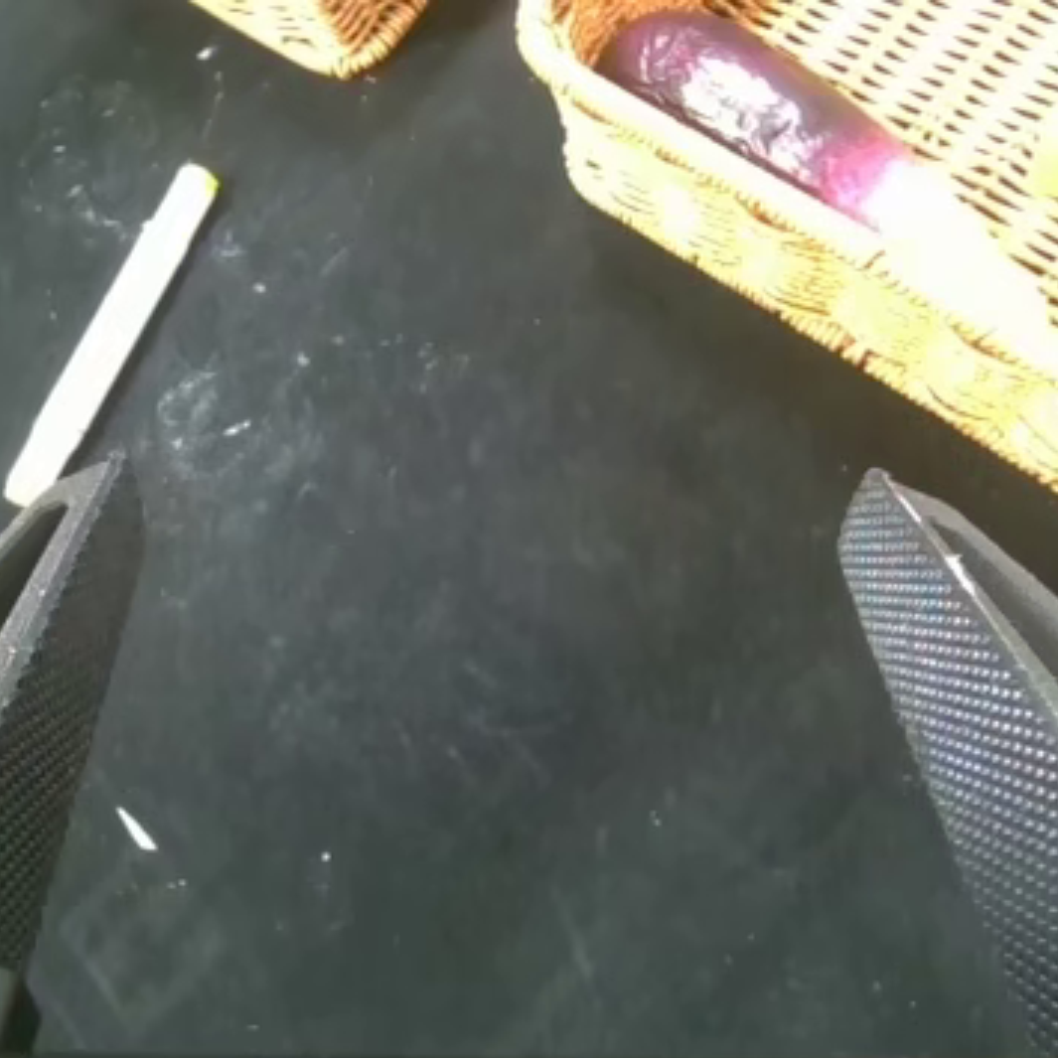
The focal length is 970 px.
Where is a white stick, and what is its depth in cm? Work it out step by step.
Pixel: (159, 254)
Opposite edges: (18, 501), (204, 171)
Size in the image = √((204 - 18)² + (501 - 171)²) = 379 px
Physical size ≈ 15.4 cm
Distance from the camera = focal length × physical size / size in the image = 970 × 15.4 / 379 = 39.4 cm
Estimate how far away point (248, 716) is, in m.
0.337
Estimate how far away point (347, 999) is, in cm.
30.2
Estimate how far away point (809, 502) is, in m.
0.287
